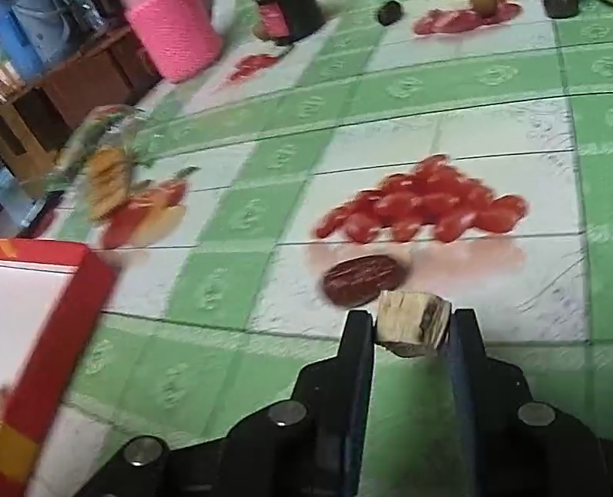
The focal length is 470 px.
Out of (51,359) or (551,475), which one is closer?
(551,475)

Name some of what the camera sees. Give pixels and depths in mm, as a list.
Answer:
- red date [364,277]: 187 mm

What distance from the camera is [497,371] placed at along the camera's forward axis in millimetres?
90

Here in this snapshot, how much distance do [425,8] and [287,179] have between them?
222mm

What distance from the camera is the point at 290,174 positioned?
26.5 cm

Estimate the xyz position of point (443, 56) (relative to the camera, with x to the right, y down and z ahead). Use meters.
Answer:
(0.088, -0.129, 0.287)

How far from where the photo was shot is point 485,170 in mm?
199

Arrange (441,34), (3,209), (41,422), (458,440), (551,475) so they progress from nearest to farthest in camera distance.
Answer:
(551,475) → (458,440) → (41,422) → (441,34) → (3,209)

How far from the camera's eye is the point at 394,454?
0.452 ft

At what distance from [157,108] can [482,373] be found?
45.2cm

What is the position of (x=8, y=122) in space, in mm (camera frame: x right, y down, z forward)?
(-1414, -523, 1821)

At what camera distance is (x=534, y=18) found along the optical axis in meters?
0.279

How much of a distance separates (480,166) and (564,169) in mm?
39

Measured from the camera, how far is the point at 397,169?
0.226m

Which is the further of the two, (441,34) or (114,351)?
(441,34)

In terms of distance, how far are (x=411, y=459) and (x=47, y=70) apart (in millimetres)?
1752

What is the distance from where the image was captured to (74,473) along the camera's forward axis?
18.9 cm

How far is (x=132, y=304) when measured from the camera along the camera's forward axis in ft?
0.826
